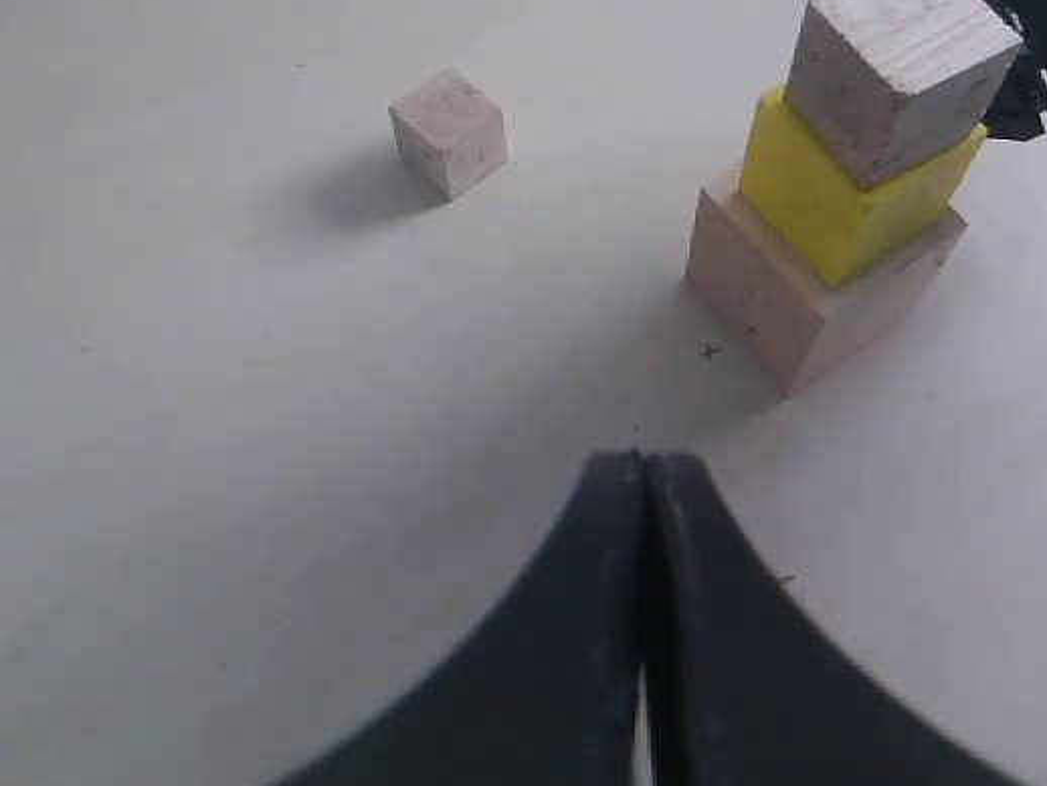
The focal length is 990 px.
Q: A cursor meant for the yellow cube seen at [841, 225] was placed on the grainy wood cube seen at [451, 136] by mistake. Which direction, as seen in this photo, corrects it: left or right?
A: right
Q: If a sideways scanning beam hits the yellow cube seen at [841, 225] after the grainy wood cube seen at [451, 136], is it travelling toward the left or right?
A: right
